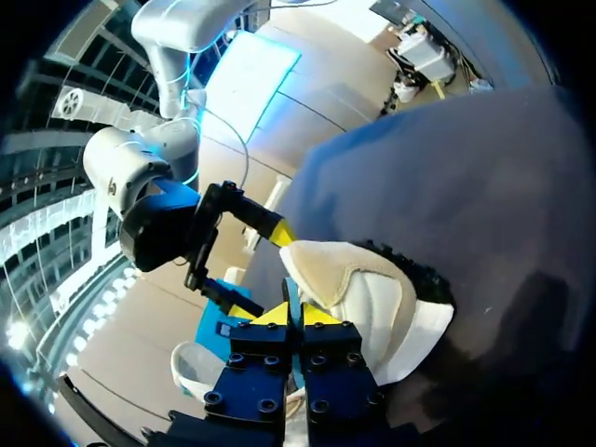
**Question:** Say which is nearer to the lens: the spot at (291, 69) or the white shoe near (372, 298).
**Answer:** The white shoe near (372, 298) is in front.

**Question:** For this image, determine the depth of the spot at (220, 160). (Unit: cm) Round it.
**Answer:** Depth: 206 centimetres.

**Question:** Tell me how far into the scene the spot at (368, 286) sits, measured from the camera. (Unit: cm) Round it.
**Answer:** Depth: 9 centimetres.

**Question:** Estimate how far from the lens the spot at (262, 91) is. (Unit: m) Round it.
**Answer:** Close to 1.45 metres.

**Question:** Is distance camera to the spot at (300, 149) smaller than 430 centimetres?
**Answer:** yes

